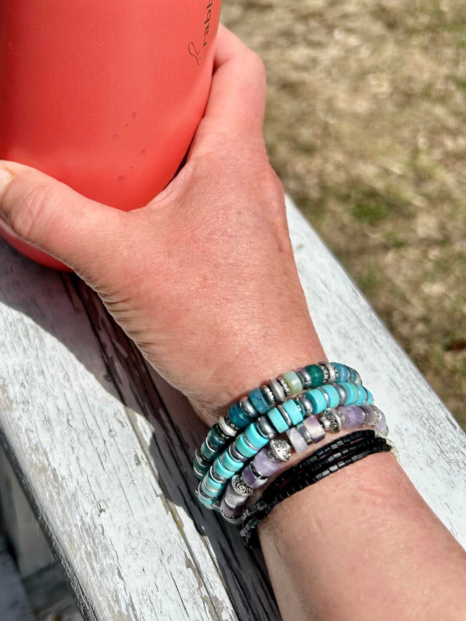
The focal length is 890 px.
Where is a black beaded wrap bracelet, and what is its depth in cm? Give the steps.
Pixel: (311, 475)
Endpoints: (240, 529), (374, 431)
Size in pixels = √((374 − 240)² + (529 − 431)²) = 166 px
True size ≈ 5.7 cm
Distance = focal length × true size / size in pixels = 890 × 5.7 / 166 = 30.6 cm
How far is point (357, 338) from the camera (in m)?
0.387
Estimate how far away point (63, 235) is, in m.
0.315
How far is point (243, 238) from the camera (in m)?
0.337
